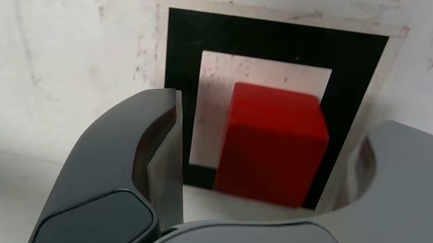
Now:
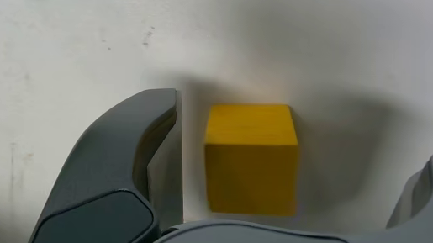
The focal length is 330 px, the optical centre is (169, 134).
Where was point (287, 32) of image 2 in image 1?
out of view
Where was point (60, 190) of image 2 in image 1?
on the gripper
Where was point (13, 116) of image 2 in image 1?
out of view
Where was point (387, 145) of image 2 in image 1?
out of view
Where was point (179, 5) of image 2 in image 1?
out of view
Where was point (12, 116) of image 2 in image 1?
out of view
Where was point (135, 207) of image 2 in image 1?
on the gripper
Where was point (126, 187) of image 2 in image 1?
on the gripper
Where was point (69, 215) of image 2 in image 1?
on the gripper
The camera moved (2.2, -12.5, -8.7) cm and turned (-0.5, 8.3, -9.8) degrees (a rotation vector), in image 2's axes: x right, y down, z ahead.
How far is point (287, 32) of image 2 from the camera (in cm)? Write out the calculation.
Match in image 1: out of view, so can't triangulate
Estimated depth ≈ 14.9 cm
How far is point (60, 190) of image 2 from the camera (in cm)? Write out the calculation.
Match in image 1: it moves with the camera, so can't triangulate
Estimated depth ≈ 7.7 cm
